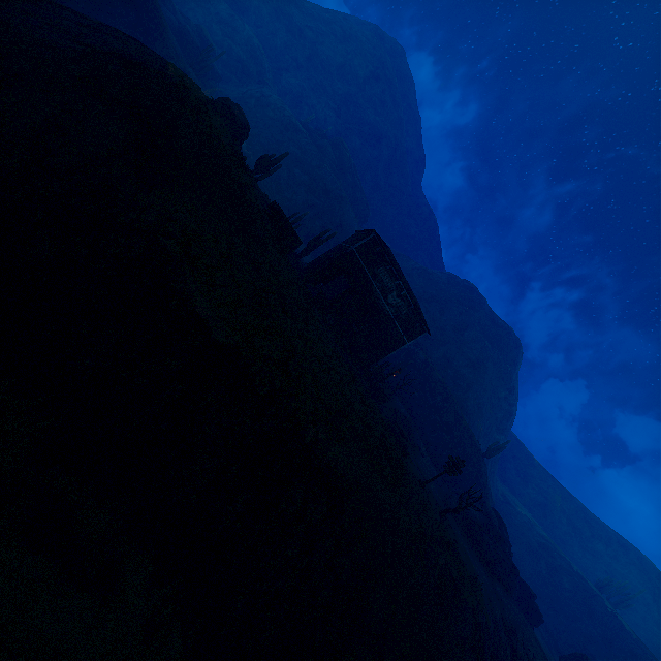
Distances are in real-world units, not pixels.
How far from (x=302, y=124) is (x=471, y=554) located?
74.1m

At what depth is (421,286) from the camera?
67125mm

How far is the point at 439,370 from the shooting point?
53.3 metres

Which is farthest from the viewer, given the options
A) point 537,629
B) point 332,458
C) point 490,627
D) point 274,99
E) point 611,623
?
point 274,99

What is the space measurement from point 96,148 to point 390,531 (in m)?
20.0

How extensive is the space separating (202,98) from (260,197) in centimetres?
988

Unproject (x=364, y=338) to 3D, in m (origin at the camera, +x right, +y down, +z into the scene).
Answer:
(2.97, 0.69, 29.25)

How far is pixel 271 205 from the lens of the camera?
72.7ft

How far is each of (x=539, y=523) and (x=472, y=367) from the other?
170ft

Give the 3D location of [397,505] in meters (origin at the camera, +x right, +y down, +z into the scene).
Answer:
(3.42, 8.99, 16.97)

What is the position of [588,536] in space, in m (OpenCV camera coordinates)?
(60.13, 48.08, 77.12)

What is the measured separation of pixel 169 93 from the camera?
14820 mm

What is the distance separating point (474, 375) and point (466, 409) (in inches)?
276

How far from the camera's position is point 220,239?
643 inches

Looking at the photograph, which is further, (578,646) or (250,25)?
(250,25)

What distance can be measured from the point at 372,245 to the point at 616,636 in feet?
207

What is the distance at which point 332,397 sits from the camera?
17172mm

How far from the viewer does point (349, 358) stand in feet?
91.2

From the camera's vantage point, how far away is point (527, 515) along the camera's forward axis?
6888 cm

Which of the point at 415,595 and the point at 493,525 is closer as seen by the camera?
the point at 415,595

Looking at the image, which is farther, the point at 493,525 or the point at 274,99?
the point at 274,99

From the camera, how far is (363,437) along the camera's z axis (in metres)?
17.7

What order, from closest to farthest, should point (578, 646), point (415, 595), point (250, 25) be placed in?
1. point (415, 595)
2. point (578, 646)
3. point (250, 25)
